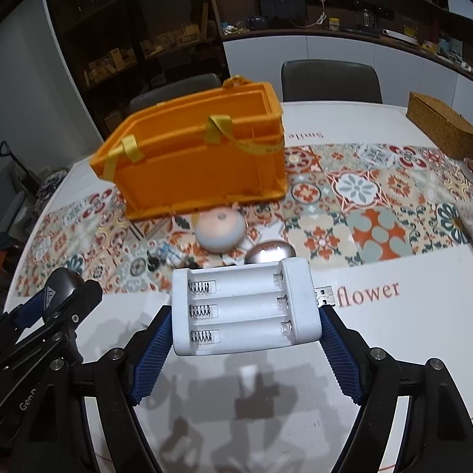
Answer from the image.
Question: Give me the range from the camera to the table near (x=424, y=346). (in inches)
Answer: The table near (x=424, y=346) sits about 7.6in away.

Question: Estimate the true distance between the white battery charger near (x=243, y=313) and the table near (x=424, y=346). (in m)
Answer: Around 0.251m.

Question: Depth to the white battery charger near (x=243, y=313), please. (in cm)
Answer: Close to 11.1cm.

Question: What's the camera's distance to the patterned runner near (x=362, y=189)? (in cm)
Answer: 34.1cm from the camera.

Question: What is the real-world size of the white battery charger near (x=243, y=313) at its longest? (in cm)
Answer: My estimate is 7.2cm.

